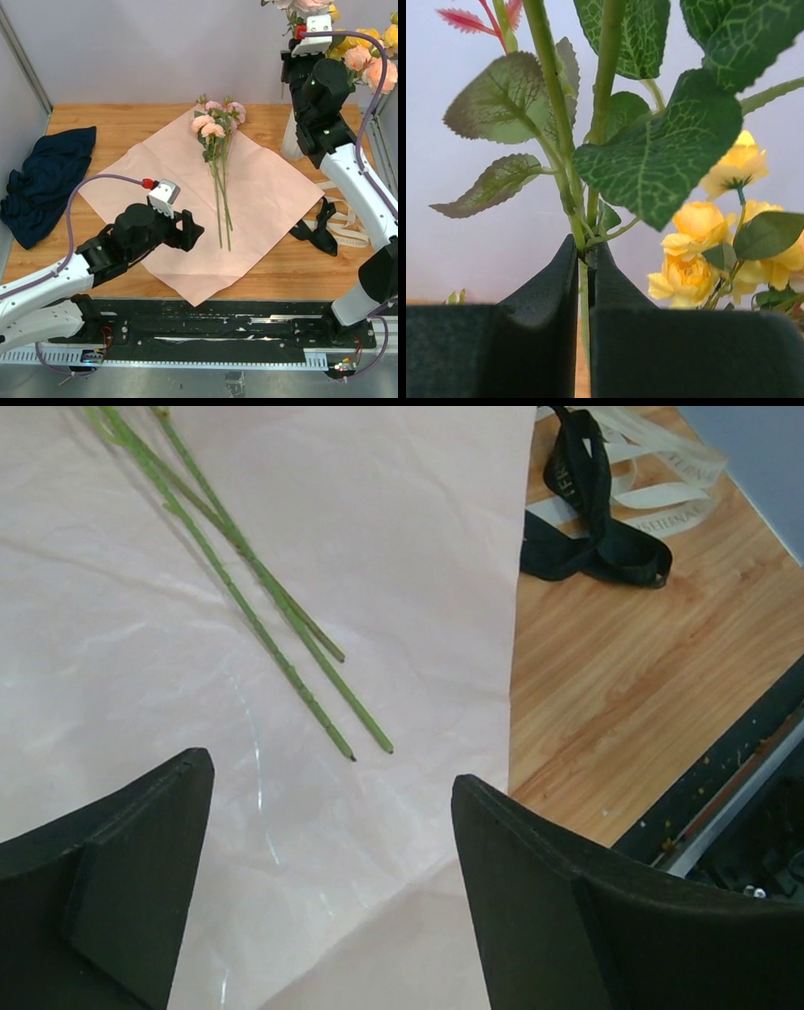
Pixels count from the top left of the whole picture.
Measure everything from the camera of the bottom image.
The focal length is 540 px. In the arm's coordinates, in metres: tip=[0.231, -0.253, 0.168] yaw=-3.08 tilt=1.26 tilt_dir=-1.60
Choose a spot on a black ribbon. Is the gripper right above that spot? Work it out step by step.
Black ribbon: at (593, 525)
Spot straight below the gripper: (247, 849)
Offset right in the picture ≈ 0.246 m
Offset up in the picture ≈ 0.253 m
Picture right, in the arm's axes = (cos(yaw), sin(yaw)) = (cos(-3.08), sin(-3.08)) = (-0.998, -0.062)
Picture up, in the arm's axes = (-sin(yaw), cos(yaw)) = (0.062, -0.998)
Move = offset right * picture right + offset up * picture up = 0.246 * (-0.998, -0.062) + 0.253 * (0.062, -0.998) = (-0.230, -0.268) m
New position = tip + move = (0.231, -0.253) + (-0.230, -0.268) = (0.001, -0.521) m
Length of the move = sqrt((-0.230)^2 + (-0.268)^2) = 0.353 m
Lined up (within 0.02 m)? 0.353 >= 0.02, so no
